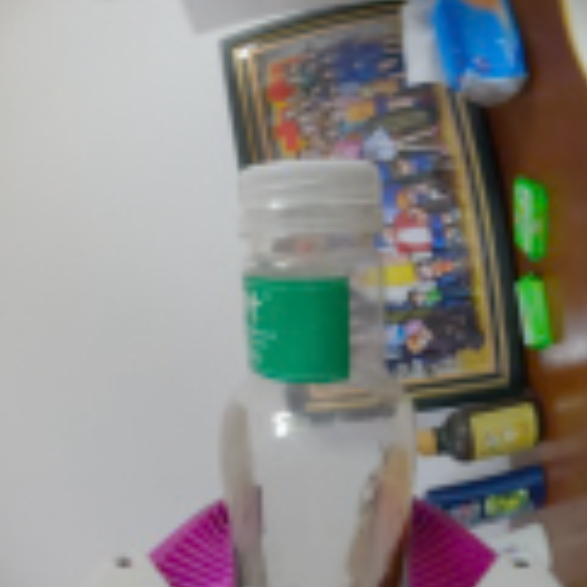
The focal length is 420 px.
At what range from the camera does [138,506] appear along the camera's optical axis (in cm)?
72.6

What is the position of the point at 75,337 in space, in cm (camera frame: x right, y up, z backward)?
(-40.5, -7.1, -70.6)

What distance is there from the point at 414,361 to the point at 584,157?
0.358 m

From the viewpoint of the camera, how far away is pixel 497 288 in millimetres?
504

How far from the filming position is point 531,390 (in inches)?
19.38

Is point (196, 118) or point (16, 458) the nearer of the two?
point (196, 118)

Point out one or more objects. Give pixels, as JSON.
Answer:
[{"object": "upright water bottle", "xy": [312, 448]}]

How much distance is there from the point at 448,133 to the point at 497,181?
91mm

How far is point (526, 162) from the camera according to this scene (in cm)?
40.3

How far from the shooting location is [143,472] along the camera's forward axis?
71.4cm

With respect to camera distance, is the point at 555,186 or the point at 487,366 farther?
the point at 487,366

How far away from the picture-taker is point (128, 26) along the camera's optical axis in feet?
2.082

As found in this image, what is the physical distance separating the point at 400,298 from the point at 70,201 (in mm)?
592

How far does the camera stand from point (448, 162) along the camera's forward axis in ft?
1.681

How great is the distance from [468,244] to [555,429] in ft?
0.855

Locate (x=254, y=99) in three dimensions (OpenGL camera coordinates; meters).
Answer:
(-0.062, 0.289, -0.583)

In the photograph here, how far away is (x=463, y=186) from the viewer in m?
0.511
